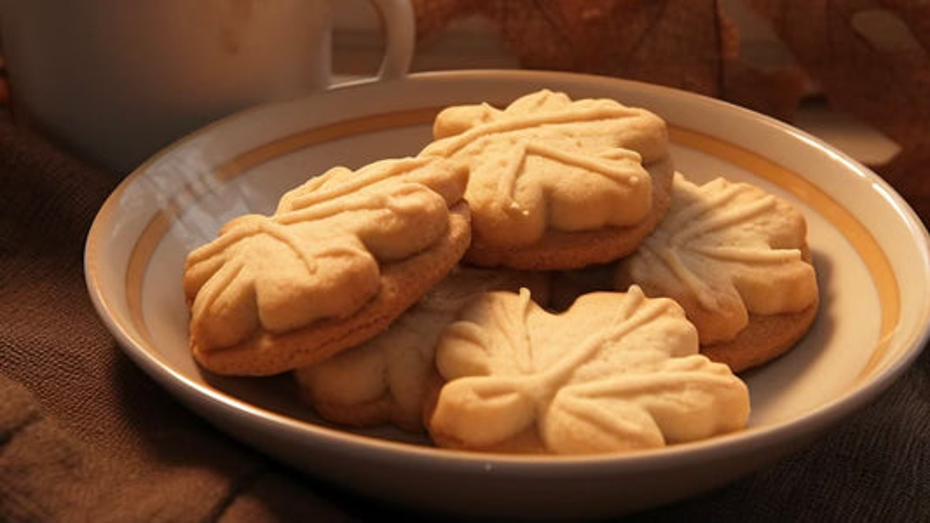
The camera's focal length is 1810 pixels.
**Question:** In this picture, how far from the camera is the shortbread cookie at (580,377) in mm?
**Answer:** 418

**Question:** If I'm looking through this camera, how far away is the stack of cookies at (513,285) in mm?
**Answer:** 472

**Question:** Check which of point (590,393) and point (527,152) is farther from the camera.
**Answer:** point (527,152)

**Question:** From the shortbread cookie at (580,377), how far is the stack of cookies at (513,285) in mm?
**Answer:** 59

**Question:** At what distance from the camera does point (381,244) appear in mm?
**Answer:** 439

